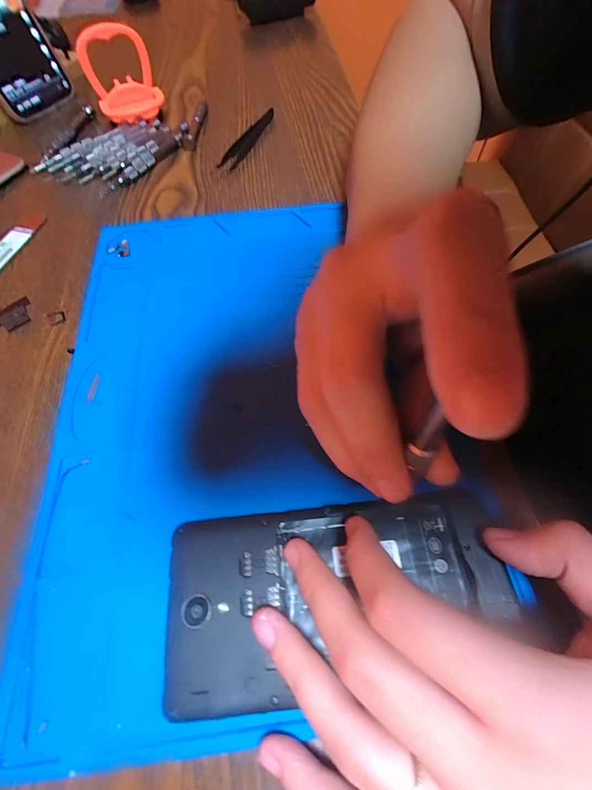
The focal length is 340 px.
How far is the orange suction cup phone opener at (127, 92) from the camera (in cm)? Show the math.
Edge pixels: (99, 22), (138, 122)
Actual span across the view ≈ 10.5 cm
Span in the image = √((138 - 99)² + (122 - 22)²) = 107 px
Distance = focal length × actual span / span in the image = 340 × 10.5 / 107 = 33.4 cm
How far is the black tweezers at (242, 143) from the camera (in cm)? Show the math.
Edge pixels: (272, 108), (218, 169)
Actual span across the view ≈ 7.9 cm
Span in the image = √((272 - 218)² + (169 - 108)²) = 81 px
Distance = focal length × actual span / span in the image = 340 × 7.9 / 81 = 33.2 cm
